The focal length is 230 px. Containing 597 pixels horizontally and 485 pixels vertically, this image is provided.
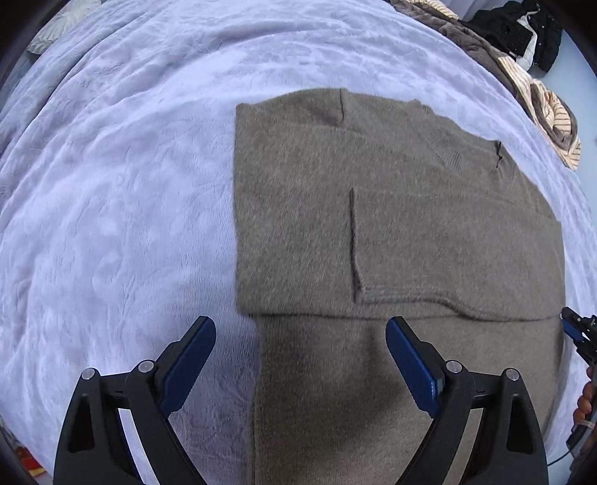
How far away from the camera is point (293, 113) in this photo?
165mm

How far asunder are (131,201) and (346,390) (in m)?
0.217

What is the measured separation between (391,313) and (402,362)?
0.160 ft

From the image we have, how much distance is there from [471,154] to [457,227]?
0.107 meters

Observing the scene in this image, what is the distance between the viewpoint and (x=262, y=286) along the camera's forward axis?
0.133 m

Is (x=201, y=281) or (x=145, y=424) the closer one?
(x=145, y=424)

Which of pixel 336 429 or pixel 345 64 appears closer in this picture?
pixel 336 429

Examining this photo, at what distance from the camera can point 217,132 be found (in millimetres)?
171

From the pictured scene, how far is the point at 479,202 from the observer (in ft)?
0.557

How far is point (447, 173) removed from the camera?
17.2 cm

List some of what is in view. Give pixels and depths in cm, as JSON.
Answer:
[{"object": "blanket", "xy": [112, 187], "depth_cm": 15.5}, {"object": "sweater", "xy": [392, 224], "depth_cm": 15.2}]

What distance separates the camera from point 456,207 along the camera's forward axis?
16.4 centimetres

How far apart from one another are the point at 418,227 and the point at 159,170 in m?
0.215

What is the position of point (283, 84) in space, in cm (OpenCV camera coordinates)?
(-1.8, -17.4, 18.8)

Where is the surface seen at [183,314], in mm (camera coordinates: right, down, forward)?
(-81, 40, 140)

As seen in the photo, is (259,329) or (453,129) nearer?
(259,329)

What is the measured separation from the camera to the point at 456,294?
0.472 feet

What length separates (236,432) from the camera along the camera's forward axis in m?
0.106
